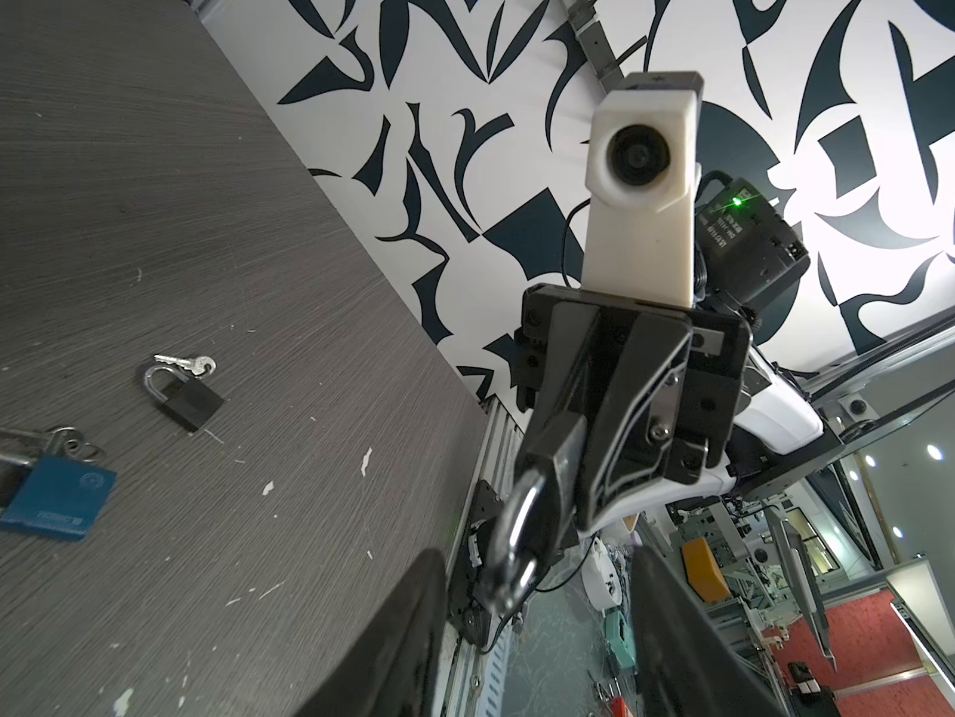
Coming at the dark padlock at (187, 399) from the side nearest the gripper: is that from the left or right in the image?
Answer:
right
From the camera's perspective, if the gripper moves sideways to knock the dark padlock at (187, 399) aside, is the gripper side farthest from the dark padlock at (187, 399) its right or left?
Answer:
right
